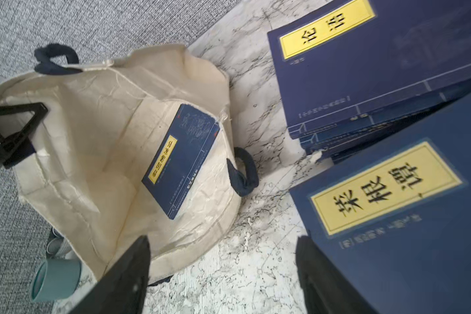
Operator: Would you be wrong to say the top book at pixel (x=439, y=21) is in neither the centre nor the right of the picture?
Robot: yes
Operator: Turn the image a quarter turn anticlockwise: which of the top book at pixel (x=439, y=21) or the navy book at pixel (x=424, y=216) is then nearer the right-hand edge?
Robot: the navy book
